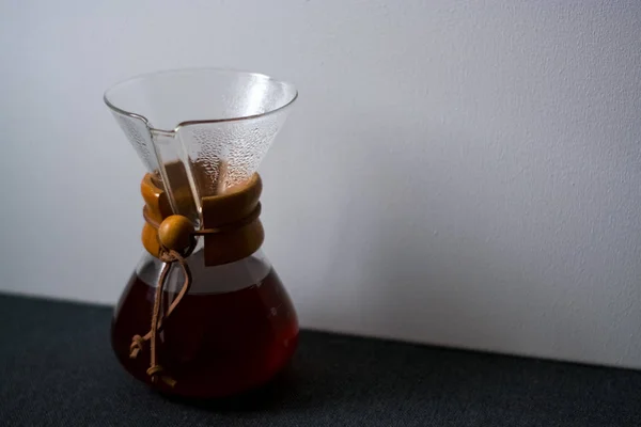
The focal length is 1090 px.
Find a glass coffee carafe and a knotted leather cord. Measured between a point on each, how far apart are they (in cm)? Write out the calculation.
Glass coffee carafe: pixel (204, 233), depth ≈ 71.9 cm
Knotted leather cord: pixel (185, 289), depth ≈ 71.8 cm
Difference in the image plane ≈ 3.9 cm
Depth difference = 71.9 - 71.8 = 0.1 cm
Distance = √(difference in the image plane² + depth difference²) = √(3.9² + 0.1²) = 3.9 cm
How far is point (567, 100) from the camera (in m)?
0.76
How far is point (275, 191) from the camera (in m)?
0.84
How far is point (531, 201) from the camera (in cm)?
79.2
